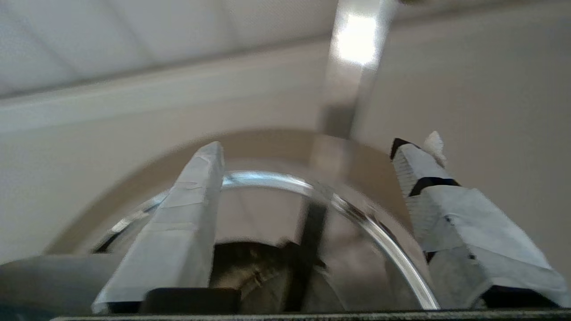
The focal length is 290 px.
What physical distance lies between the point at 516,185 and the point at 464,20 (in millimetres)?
120

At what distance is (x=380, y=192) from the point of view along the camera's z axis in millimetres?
173

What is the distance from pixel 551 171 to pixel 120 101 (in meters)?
0.32

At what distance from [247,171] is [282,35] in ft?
0.36

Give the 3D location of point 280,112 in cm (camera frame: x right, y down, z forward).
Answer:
(-0.5, -3.9, 22.6)

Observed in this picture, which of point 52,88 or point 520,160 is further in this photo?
point 52,88

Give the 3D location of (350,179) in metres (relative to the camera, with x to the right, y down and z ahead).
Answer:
(0.040, 0.011, 0.183)

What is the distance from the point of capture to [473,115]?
18.6 centimetres

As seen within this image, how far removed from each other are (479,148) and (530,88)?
57mm

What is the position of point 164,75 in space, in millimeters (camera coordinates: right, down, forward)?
(-106, -74, 247)

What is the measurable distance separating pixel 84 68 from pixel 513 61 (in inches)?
13.37

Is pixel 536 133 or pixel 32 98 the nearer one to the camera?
pixel 536 133

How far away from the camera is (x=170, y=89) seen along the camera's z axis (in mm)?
247

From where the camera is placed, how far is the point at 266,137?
21.5 centimetres

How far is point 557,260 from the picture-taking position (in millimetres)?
138

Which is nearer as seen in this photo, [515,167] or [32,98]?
[515,167]

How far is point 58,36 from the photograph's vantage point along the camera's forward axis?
0.23m

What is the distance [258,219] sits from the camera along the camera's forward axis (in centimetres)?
18.4

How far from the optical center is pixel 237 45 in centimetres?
23.1

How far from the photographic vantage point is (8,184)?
0.834 feet

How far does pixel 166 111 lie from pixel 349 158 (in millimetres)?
169
